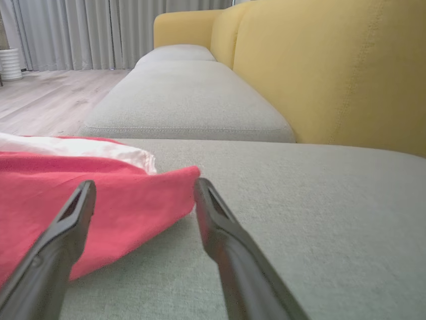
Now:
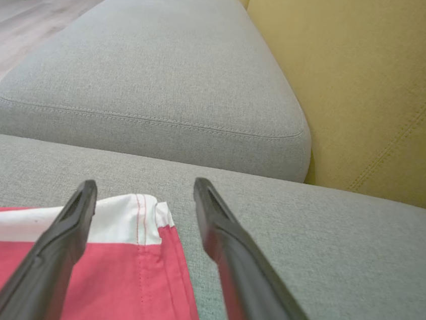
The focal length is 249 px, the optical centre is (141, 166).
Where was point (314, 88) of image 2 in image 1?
[289, 104]
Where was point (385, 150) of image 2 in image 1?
[336, 124]
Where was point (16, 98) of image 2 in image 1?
[101, 126]
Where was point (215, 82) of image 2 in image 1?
[224, 106]
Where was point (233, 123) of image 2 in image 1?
[241, 125]
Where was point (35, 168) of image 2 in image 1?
[143, 140]
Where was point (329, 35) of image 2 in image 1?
[291, 71]
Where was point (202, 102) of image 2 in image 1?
[219, 116]
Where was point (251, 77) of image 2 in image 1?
[246, 102]
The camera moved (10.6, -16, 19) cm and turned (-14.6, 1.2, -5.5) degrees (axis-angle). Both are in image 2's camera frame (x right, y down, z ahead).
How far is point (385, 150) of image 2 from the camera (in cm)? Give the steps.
Match in image 1: (336, 124)
Lens distortion: too large to triangulate
Depth ≈ 31.2 cm
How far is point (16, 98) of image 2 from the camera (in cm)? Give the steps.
Match in image 1: (101, 126)
Lens distortion: small
With the camera's turn undone = (101, 126) rotated by (14.6, -1.2, 5.5) degrees = (100, 52)
Parallax in x = 100 - 16 = 84 px
Pixels from centre = 100 - 141 = -41 px
Depth = (focal length · move right - pixels from centre · move ahead) / parallax = (249 · 10.6 - (-41) · 19) / 84 = (2639.4 - (-779)) / 84 = 3418.4 / 84 = 40.7 cm
